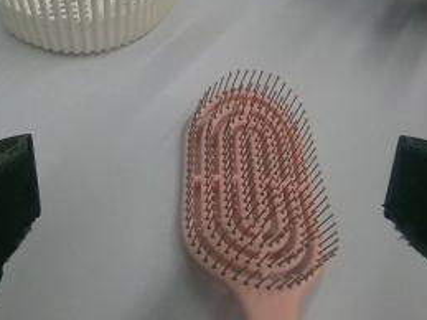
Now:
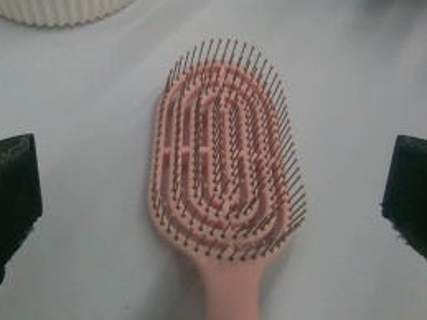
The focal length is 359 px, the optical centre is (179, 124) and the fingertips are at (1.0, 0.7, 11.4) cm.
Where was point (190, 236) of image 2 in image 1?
[227, 265]
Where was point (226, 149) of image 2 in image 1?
[255, 177]
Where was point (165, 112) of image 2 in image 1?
[194, 140]
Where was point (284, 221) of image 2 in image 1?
[315, 250]
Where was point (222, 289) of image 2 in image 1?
[261, 317]
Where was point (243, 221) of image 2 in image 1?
[276, 250]
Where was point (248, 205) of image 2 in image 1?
[279, 233]
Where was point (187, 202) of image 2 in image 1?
[221, 230]
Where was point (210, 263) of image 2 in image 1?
[248, 291]
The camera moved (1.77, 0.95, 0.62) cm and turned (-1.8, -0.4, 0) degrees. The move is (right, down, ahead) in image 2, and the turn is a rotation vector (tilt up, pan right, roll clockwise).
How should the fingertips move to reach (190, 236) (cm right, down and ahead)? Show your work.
Match in image 1: (227, 265)
Lens distortion: small
Without the rotation = (227, 265) rotated by (1.8, 0.4, 0) degrees = (229, 252)
Parallax in x = 229 - 190 = 39 px
Pixels from centre = 229 - 179 = 50 px
Depth = (focal length * move right - pixels from centre * move ahead) / parallax = (359 * 1.77 - 50 * 0.62) / 39 = (635.43 - 31) / 39 = 604.43 / 39 = 15.5 cm
Right of the camera = (x - centre x) * depth / focal length = (190 - 179) * 15.5 / 359 = 0.5 cm
Down from the camera = (y - centre y) * depth / focal length = (236 - 124) * 15.5 / 359 = 4.8 cm
Offset = (right, down, depth) - fingertips = (0.5, 4.8, 15.5) - (1.0, 0.7, 11.4) = (-0.5, 4.1, 4.1) cm
Between the fingers? no
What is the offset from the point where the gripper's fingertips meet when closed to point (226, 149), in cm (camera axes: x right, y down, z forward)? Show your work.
Match in image 1: (255, 177)
Lens distortion: small
Without the rotation = (255, 177) rotated by (1.8, 0.4, 0) degrees = (257, 166)
Parallax in x = 257 - 226 = 31 px
Pixels from centre = 257 - 179 = 78 px
Depth = (focal length * move right - pixels from centre * move ahead) / parallax = (359 * 1.77 - 78 * 0.62) / 31 = (635.43 - 48.36) / 31 = 587.07 / 31 = 18.9 cm
Right of the camera = (x - centre x) * depth / focal length = (226 - 179) * 18.9 / 359 = 2.5 cm
Down from the camera = (y - centre y) * depth / focal length = (149 - 124) * 18.9 / 359 = 1.3 cm
Offset = (right, down, depth) - fingertips = (2.5, 1.3, 18.9) - (1.0, 0.7, 11.4) = (1.5, 0.6, 7.5) cm
Between the fingers? no
